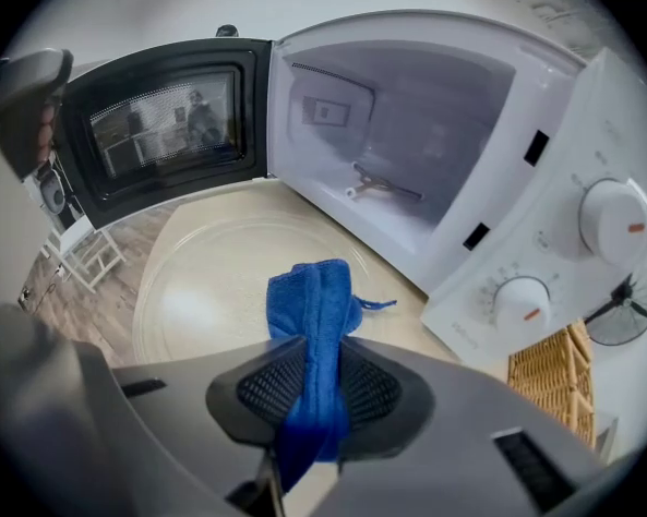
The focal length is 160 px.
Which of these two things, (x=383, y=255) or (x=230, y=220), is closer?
(x=383, y=255)

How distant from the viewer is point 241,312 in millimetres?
139

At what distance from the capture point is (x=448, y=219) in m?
0.12

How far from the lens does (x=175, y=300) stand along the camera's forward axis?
13.1 centimetres

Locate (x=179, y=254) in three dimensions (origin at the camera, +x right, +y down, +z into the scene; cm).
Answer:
(-18.0, -0.4, 16.6)

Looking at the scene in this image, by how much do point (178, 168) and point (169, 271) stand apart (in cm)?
18.1

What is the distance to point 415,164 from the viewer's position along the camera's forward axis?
308 mm

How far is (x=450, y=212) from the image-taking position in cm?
11.7

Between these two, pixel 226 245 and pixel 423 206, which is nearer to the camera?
pixel 226 245

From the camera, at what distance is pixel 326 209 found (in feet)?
0.76

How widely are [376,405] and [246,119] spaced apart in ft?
1.18

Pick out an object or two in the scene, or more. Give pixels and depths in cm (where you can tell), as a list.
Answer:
- blue cloth (313,304): 11.2 cm
- plate (205,288): 14.6 cm
- control knobs (614,219)

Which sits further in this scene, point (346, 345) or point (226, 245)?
point (226, 245)

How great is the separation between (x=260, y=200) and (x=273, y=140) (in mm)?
112

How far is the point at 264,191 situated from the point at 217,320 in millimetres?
235

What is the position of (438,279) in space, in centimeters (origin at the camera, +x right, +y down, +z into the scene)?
(11.4, 2.1, 14.5)

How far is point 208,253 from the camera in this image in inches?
6.86

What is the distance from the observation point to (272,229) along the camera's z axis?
0.21 m
